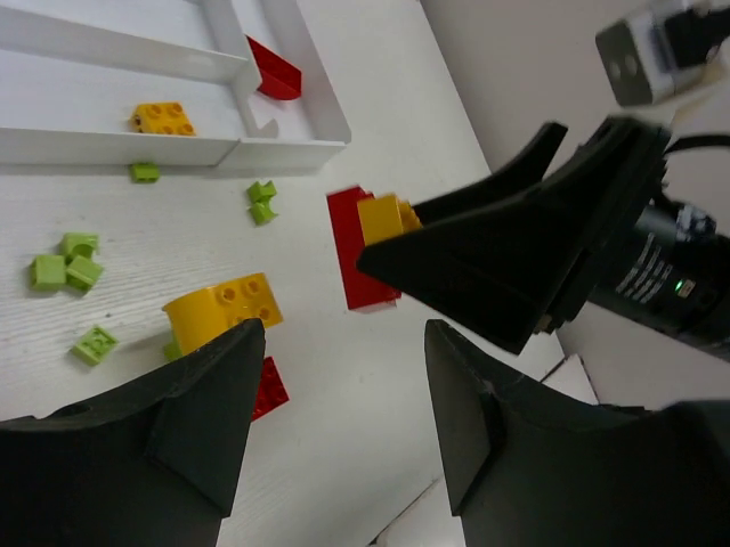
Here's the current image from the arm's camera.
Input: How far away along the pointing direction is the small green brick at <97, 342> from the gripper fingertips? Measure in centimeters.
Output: roughly 4.6 cm
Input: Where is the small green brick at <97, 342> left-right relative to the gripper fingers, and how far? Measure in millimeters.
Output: 143 mm left
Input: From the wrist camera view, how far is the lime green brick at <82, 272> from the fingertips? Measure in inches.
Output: roughly 7.1 in
